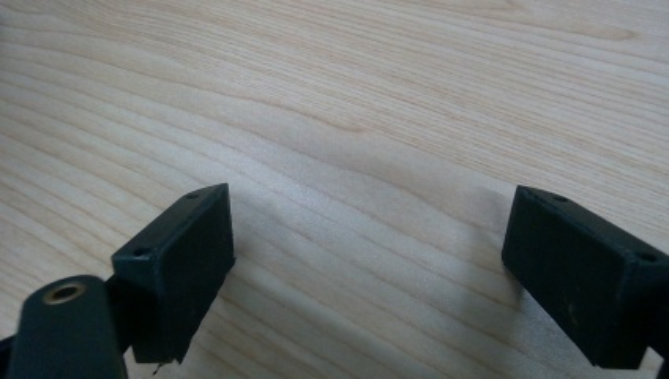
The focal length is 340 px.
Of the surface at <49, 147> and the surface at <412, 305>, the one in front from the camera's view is the surface at <412, 305>.
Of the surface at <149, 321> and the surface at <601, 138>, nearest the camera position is the surface at <149, 321>.
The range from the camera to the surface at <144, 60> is 0.139 m.
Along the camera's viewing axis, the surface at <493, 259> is 0.100 m out.
